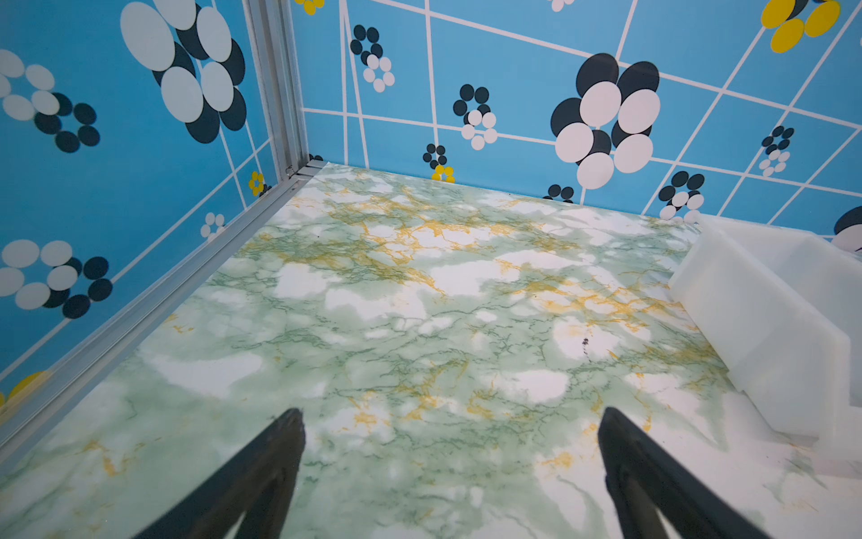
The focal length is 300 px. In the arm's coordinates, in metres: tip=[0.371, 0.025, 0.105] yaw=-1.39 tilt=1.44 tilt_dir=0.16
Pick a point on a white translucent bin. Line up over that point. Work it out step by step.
White translucent bin: at (767, 287)
Going straight down, the gripper lands at: (418, 537)
Offset right in the picture ≈ 0.242 m
Offset up in the picture ≈ 0.116 m
Picture right, in the arm's axes = (cos(yaw), sin(yaw)) = (cos(-1.39), sin(-1.39)) = (0.180, -0.984)
Picture up, in the arm's axes = (-sin(yaw), cos(yaw)) = (0.984, 0.180)
Move = offset right * picture right + offset up * picture up = 0.242 * (0.180, -0.984) + 0.116 * (0.984, 0.180) = (0.158, -0.217) m
Goal = tip + move = (0.371, 0.025) + (0.158, -0.217) = (0.529, -0.192) m
Distance to move = sqrt(0.158^2 + (-0.217)^2) = 0.268 m
Lined up to begin with (within 0.02 m)? 0.268 >= 0.02, so no
